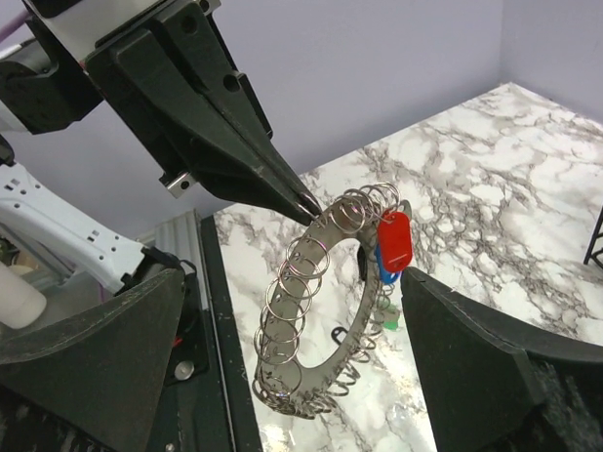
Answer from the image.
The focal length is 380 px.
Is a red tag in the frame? yes
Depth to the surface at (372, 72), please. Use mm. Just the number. 764
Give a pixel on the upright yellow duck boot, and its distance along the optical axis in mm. not in view
